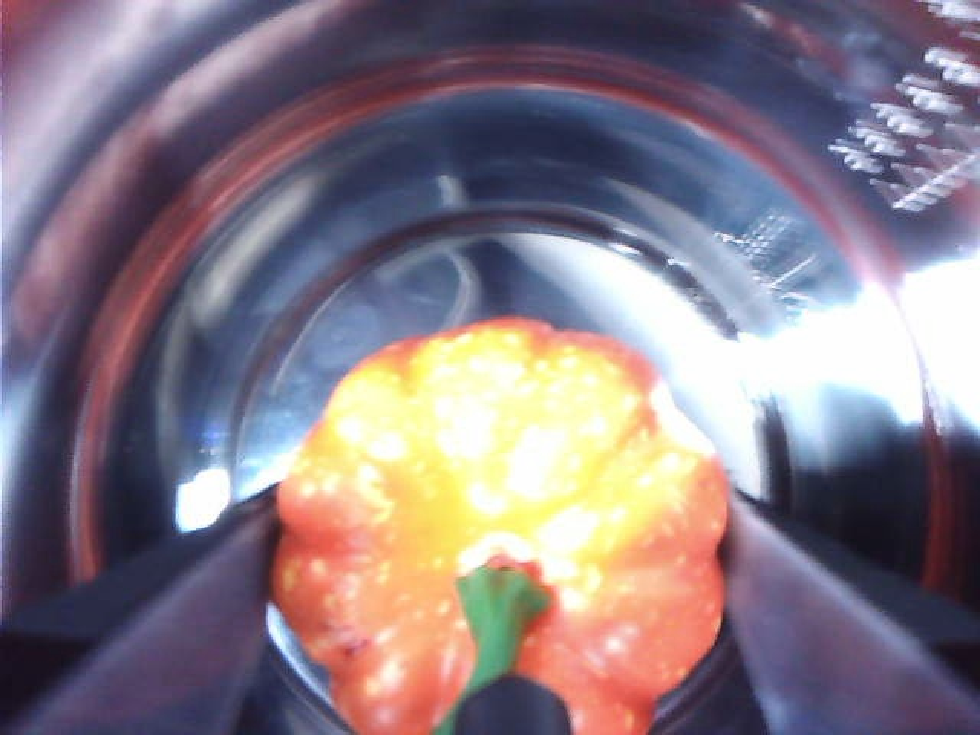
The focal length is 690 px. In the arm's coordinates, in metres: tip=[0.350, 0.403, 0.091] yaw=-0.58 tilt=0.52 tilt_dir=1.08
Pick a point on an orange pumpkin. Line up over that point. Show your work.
Orange pumpkin: at (507, 444)
Spot straight below the gripper: (501, 498)
Gap right in the image ≈ 0.002 m
Gap up in the image ≈ 0.010 m
Image right, in the arm's axes = (cos(yaw), sin(yaw)) = (cos(-0.58), sin(-0.58)) = (0.836, -0.548)
Image up, in the arm's axes = (-sin(yaw), cos(yaw)) = (0.548, 0.836)
Move = gap right × image right + gap up × image up = 0.002 × (0.836, -0.548) + 0.010 × (0.548, 0.836) = (0.007, 0.007) m
New position = tip + move = (0.350, 0.403) + (0.007, 0.007) = (0.357, 0.410) m
Distance to move = √(0.007² + 0.007²) = 0.010 m
Lined up before the move (within 0.02 m)? 0.010 < 0.02, so yes
